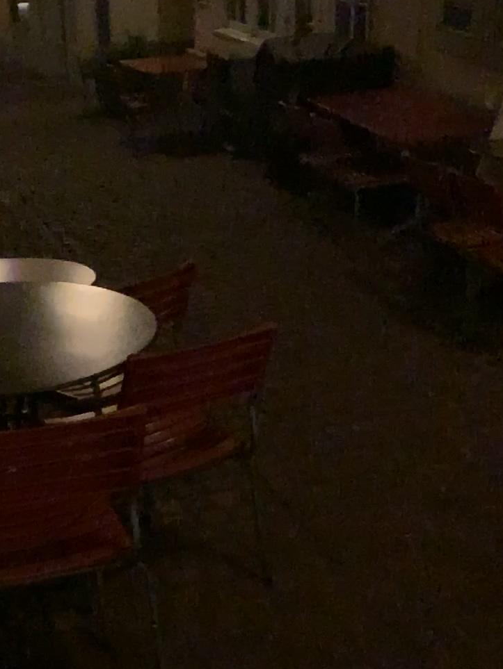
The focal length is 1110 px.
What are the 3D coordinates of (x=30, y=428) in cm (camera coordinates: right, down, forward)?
(-41, 18, 206)

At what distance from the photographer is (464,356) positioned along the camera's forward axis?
4.51 meters

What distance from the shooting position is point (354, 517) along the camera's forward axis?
3.31 metres

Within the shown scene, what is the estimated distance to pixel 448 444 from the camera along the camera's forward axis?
148 inches

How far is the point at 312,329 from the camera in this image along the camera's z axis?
16.0 ft

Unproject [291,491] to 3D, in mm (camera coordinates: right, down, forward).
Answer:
(122, 483, 3455)

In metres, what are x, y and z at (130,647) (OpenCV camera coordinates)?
(-0.29, 0.75, 2.65)

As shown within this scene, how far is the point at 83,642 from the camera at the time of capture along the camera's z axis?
2659 millimetres

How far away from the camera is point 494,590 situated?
9.51ft

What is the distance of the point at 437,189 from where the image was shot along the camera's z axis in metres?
4.59

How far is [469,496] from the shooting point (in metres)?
3.41

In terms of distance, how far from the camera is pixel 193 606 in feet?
9.31
